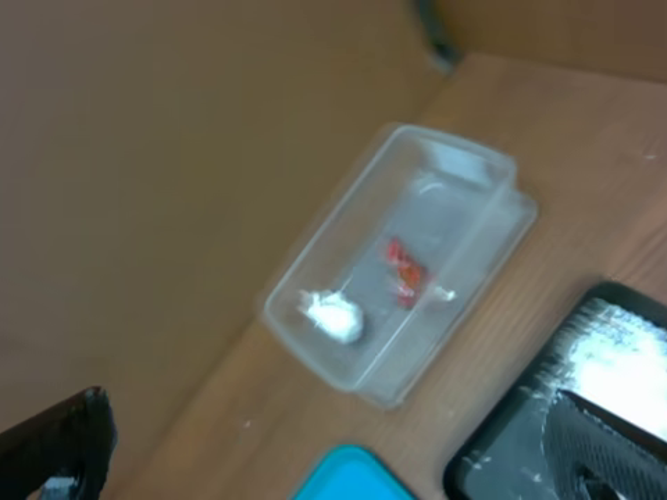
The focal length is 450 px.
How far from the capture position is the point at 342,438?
562 mm

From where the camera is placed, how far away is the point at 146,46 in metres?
0.466

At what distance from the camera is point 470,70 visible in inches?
28.87

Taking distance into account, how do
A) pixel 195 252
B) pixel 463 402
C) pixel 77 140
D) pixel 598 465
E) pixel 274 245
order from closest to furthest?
pixel 598 465, pixel 77 140, pixel 463 402, pixel 195 252, pixel 274 245

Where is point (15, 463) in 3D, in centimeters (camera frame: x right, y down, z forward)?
(-4.8, 3.2, 6.6)

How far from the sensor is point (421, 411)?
0.526 metres

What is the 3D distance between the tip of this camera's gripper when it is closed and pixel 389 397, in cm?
47.8

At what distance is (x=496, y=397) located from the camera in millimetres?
490

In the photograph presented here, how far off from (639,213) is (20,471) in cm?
58.3

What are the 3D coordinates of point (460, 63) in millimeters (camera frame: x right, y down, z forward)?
(213, -313, 753)

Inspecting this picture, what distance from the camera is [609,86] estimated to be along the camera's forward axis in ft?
1.933

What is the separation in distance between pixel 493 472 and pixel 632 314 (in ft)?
0.699

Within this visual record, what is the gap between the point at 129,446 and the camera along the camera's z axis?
692mm

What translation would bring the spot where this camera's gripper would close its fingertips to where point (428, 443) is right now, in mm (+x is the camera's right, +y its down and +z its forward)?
(108, 183, 411)

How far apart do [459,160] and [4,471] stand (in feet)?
1.870

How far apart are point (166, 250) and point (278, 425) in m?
0.282

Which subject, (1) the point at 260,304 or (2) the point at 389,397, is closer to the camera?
(2) the point at 389,397

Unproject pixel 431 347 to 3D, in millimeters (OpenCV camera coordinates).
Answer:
(118, 118, 548)

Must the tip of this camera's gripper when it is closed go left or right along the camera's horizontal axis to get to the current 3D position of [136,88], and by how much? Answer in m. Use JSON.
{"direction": "left", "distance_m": 0.209}

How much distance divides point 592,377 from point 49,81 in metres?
0.606

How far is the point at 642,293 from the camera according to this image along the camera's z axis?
1.513ft

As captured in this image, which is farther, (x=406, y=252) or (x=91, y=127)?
(x=406, y=252)

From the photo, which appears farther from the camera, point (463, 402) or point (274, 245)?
point (274, 245)

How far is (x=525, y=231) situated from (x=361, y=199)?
0.211 metres

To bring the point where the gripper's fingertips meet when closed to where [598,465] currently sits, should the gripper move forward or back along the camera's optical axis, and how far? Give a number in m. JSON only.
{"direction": "back", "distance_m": 0.017}

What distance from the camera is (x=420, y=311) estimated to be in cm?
48.5

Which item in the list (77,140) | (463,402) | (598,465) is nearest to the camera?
(598,465)
